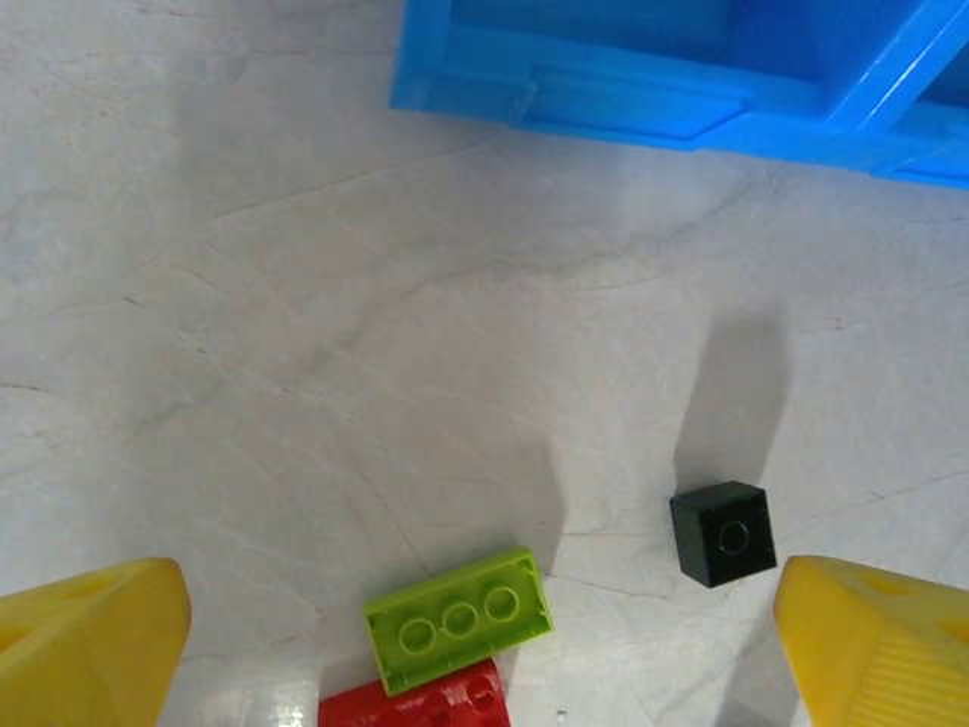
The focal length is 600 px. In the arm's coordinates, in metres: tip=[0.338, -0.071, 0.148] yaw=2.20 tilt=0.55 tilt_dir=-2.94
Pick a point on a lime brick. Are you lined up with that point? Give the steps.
Lime brick: at (458, 618)
Going straight down, the gripper lands at: (390, 477)
Error right in the image ≈ 0.023 m
Error up in the image ≈ -0.050 m
Image right, in the arm's axes = (cos(yaw), sin(yaw)) = (cos(2.20), sin(2.20)) = (-0.589, 0.808)
Image up, in the arm's axes = (-sin(yaw), cos(yaw)) = (-0.808, -0.589)
Move = error right × image right + error up × image up = 0.023 × (-0.589, 0.808) + (-0.050) × (-0.808, -0.589) = (0.027, 0.048) m
New position = tip + move = (0.338, -0.071) + (0.027, 0.048) = (0.365, -0.023) m
Distance to move = √(0.027² + 0.048²) = 0.055 m
Lined up (within 0.02 m)? 0.055 ≥ 0.02, so no
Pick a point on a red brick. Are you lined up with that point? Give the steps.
Red brick: at (412, 702)
Going straight down, the gripper lands at: (390, 477)
Error right in the image ≈ 0.006 m
Error up in the image ≈ -0.075 m
Image right, in the arm's axes = (cos(yaw), sin(yaw)) = (cos(2.20), sin(2.20)) = (-0.589, 0.808)
Image up, in the arm's axes = (-sin(yaw), cos(yaw)) = (-0.808, -0.589)
Move = error right × image right + error up × image up = 0.006 × (-0.589, 0.808) + (-0.075) × (-0.808, -0.589) = (0.057, 0.049) m
New position = tip + move = (0.338, -0.071) + (0.057, 0.049) = (0.395, -0.022) m
Distance to move = √(0.057² + 0.049²) = 0.075 m
Lined up (within 0.02 m)? 0.075 ≥ 0.02, so no
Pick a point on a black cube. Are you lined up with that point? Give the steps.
Black cube: at (724, 532)
Going straight down, the gripper lands at: (390, 477)
Error right in the image ≈ 0.124 m
Error up in the image ≈ -0.022 m
Image right, in the arm's axes = (cos(yaw), sin(yaw)) = (cos(2.20), sin(2.20)) = (-0.589, 0.808)
Image up, in the arm's axes = (-sin(yaw), cos(yaw)) = (-0.808, -0.589)
Move = error right × image right + error up × image up = 0.124 × (-0.589, 0.808) + (-0.022) × (-0.808, -0.589) = (-0.055, 0.113) m
New position = tip + move = (0.338, -0.071) + (-0.055, 0.113) = (0.283, 0.042) m
Distance to move = √((-0.055)² + 0.113²) = 0.126 m
Lined up (within 0.02 m)? 0.126 ≥ 0.02, so no
